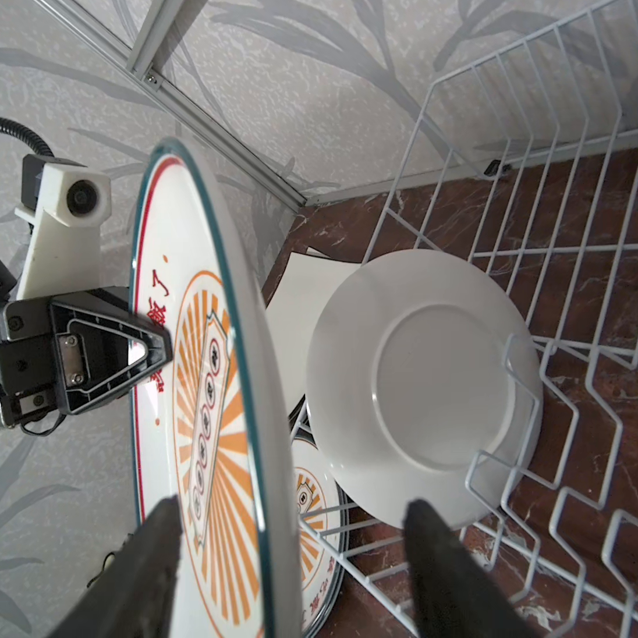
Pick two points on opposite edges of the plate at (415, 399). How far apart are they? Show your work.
Actual size ~ 16.0 cm
Opposite edges: (306, 389), (518, 387)
Apparent size = sqrt((518 - 306)**2 + (389 - 387)**2) = 212 px
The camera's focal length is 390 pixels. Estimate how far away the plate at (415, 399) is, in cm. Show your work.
Distance from the camera = focal length * actual size / apparent size = 390 * 16.0 / 212 = 29.4 cm
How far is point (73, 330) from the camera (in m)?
0.225
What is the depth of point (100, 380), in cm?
23.0
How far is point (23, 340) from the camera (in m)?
0.222
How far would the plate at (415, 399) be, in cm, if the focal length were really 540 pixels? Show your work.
Distance from the camera = focal length * actual size / apparent size = 540 * 16.0 / 212 = 40.8 cm
